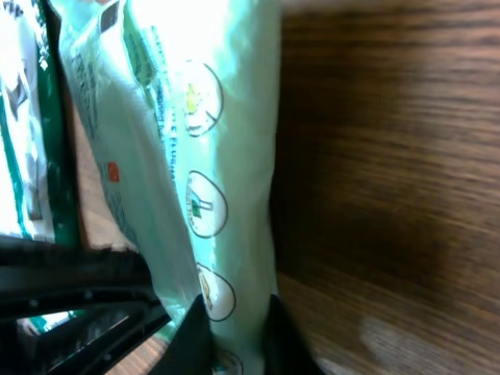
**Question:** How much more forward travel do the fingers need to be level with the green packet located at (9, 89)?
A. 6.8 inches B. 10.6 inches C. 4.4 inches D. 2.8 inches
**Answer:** C.

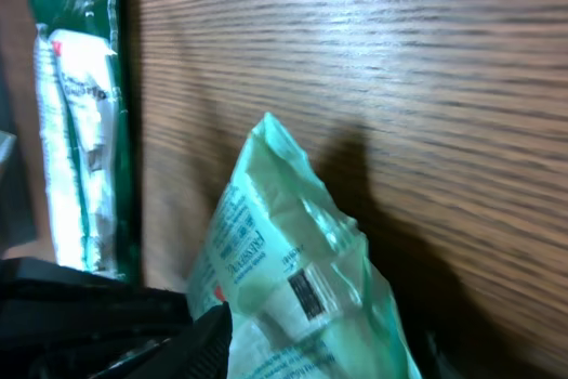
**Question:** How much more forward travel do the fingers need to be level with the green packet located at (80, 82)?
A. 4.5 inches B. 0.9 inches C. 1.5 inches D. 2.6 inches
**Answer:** A.

